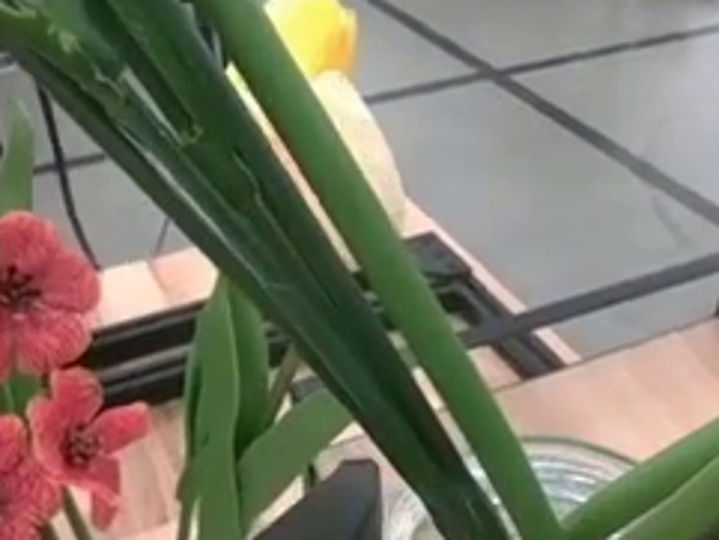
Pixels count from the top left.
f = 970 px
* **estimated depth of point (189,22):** 8.4 cm.
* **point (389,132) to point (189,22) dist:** 298.0 cm.
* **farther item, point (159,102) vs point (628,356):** Point (628,356).
